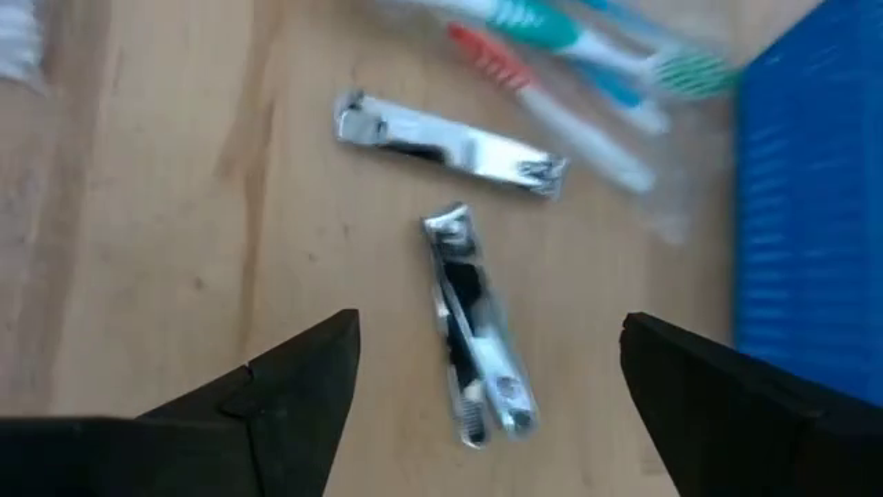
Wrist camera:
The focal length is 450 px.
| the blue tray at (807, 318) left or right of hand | right |
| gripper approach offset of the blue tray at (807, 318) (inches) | 1.3 |
